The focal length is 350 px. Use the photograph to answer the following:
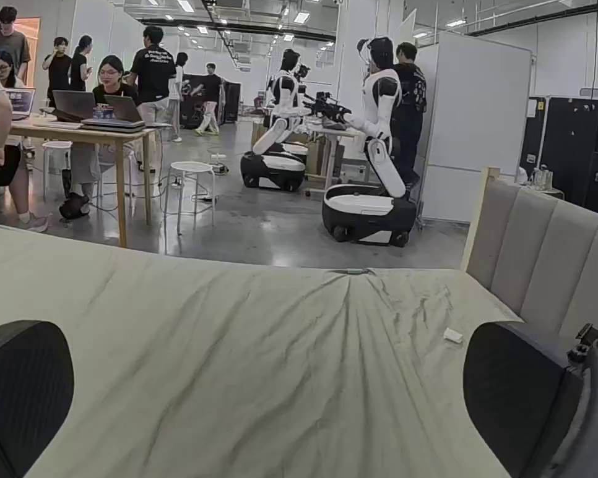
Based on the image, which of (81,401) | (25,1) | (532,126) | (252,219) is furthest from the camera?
(25,1)

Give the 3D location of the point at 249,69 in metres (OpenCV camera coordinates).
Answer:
(-1.111, -3.791, 7.212)

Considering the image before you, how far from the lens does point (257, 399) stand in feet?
2.015

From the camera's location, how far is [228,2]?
672.5cm

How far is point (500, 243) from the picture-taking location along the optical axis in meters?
1.021

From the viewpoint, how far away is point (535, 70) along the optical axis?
5919 millimetres

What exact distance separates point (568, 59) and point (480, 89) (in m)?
4.762

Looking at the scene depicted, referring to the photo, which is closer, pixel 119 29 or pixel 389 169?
pixel 389 169

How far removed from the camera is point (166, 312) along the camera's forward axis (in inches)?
31.70

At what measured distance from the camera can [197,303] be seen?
866 mm

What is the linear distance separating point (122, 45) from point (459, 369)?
8.426 m

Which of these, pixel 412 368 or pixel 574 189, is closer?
pixel 412 368

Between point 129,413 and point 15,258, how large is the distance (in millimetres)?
665

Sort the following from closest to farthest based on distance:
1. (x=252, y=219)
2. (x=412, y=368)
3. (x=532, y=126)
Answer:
(x=412, y=368) → (x=252, y=219) → (x=532, y=126)

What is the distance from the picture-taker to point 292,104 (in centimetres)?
345.9

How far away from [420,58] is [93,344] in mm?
3736

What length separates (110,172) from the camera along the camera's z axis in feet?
8.022

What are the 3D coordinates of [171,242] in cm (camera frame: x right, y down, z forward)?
(-84.7, 4.4, 226.5)

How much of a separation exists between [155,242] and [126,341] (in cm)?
164.9

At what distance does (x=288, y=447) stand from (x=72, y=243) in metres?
0.908

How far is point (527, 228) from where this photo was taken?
901mm

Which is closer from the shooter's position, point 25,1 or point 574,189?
point 574,189

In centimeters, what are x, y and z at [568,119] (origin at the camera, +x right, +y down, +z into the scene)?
(312.6, -113.1, 312.3)
